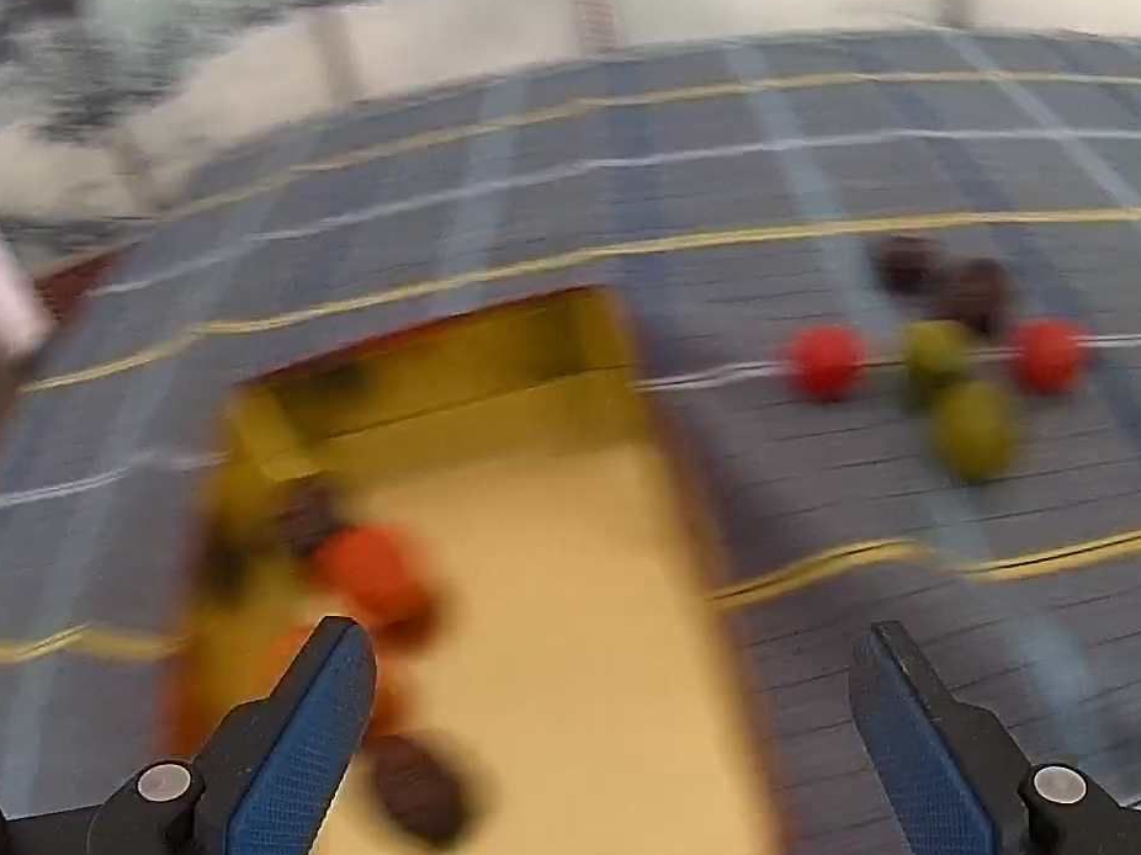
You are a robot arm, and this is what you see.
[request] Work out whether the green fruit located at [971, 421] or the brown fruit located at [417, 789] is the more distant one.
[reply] It's the green fruit.
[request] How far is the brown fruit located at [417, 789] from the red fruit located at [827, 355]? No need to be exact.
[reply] The distance is about 22 cm.
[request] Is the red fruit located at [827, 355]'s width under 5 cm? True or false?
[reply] true
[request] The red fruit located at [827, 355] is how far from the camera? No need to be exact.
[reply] Around 29 cm.
